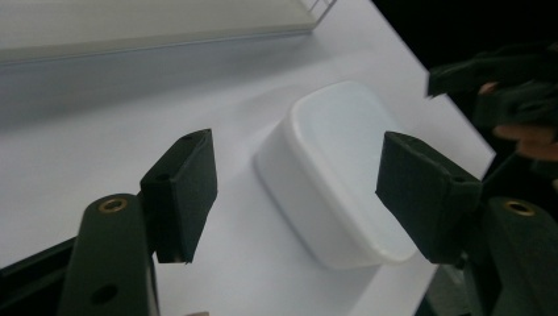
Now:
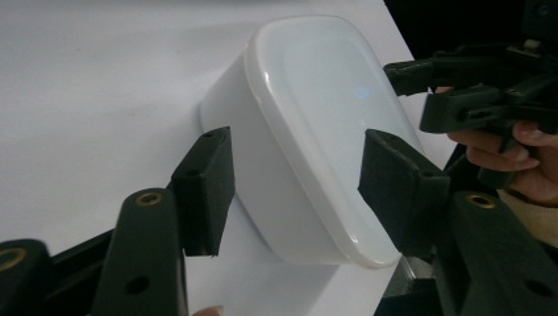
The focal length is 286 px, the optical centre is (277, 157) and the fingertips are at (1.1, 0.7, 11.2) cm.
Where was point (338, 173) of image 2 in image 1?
[353, 190]
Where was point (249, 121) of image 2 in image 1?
[286, 161]
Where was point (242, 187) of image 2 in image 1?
[288, 206]
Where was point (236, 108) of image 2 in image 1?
[278, 153]
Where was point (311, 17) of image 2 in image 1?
[335, 84]
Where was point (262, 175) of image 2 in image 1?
[302, 199]
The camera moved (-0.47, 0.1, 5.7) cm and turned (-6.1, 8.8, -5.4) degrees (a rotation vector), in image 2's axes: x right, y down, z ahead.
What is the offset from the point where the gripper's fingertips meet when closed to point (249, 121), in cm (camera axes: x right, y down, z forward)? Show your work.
In image 1: (286, 161)
Lens distortion: small
Corrected for the turn = (286, 161) rotated by (6.1, -8.8, 5.4) degrees = (243, 129)
Shift in y = 129 - 121 = 8 px, too small to triangulate
Estimated depth ≈ 12.5 cm
Right of the camera = (x - centre x) · depth / focal length = (249 - 277) · 12.5 / 286 = -1.2 cm
Down from the camera = (y - centre y) · depth / focal length = (121 - 157) · 12.5 / 286 = -1.6 cm
From the fingertips = (right, down, depth) - fingertips = (-1.2, -1.6, 12.5) - (1.1, 0.7, 11.2) = (-2.3, -2.3, 1.3) cm
Would closing now pinch that exact spot? no
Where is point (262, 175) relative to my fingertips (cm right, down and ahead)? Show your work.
In image 1: (302, 199)
Lens distortion: small
Corrected for the turn = (302, 199) rotated by (6.1, -8.8, 5.4) degrees = (255, 168)
Shift in x = 255 - 262 = -7 px, too small to triangulate
Estimated depth ≈ 13.6 cm
Right of the camera = (x - centre x) · depth / focal length = (262 - 277) · 13.6 / 286 = -0.7 cm
Down from the camera = (y - centre y) · depth / focal length = (175 - 157) · 13.6 / 286 = 0.9 cm
From the fingertips = (right, down, depth) - fingertips = (-0.7, 0.9, 13.6) - (1.1, 0.7, 11.2) = (-1.8, 0.2, 2.4) cm
Would closing now pinch that exact spot? no
